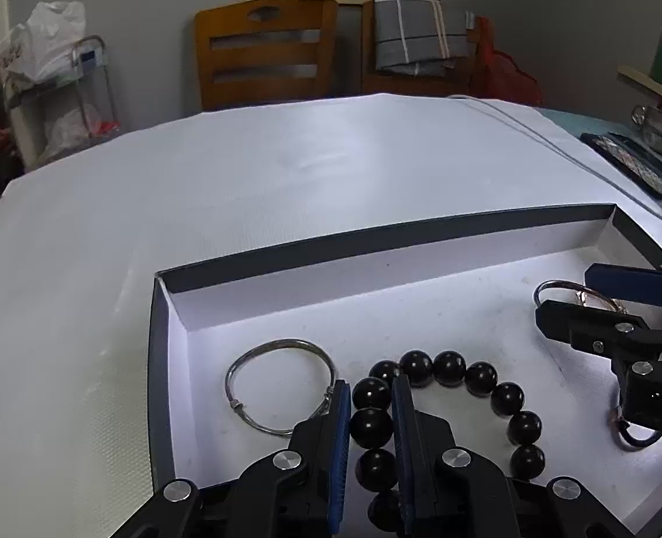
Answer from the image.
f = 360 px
the surface at x=639, y=432 depth (from camera)	5 inches
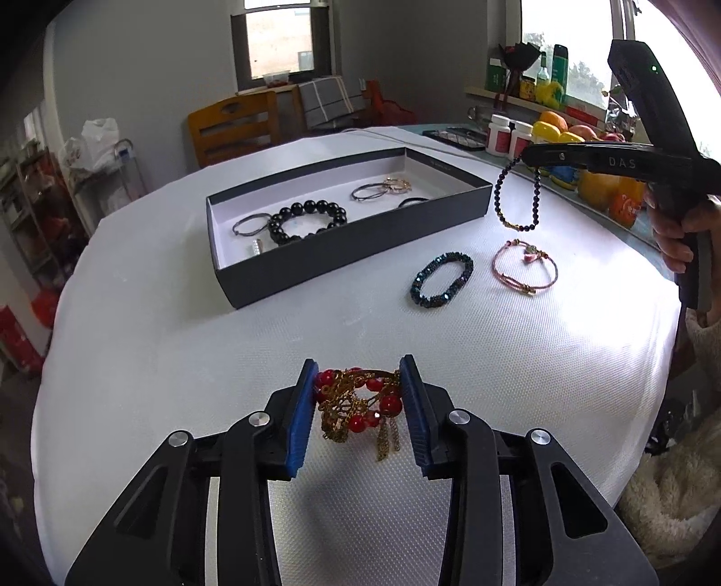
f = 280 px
the surface at x=552, y=406 depth (from camera)	5 inches
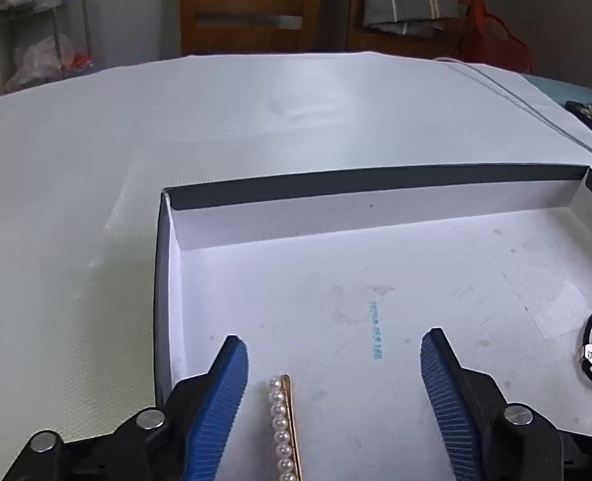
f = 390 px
the surface at x=311, y=132 depth (from camera)	12 inches
